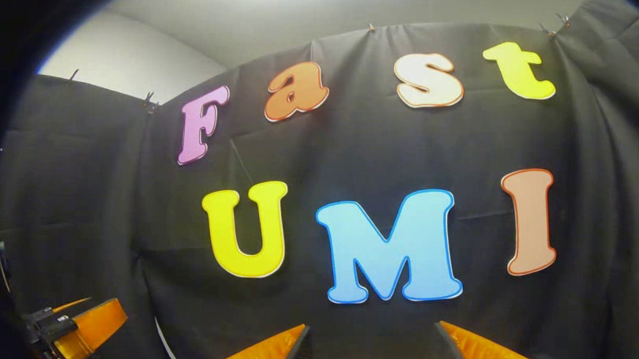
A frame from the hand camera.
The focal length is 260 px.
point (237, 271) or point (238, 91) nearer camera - Point (237, 271)
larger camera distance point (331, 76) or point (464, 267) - Point (331, 76)
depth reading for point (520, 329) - 16.2 in
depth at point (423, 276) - 21.0 in
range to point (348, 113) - 27.3 in
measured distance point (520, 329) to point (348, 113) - 34.2 in
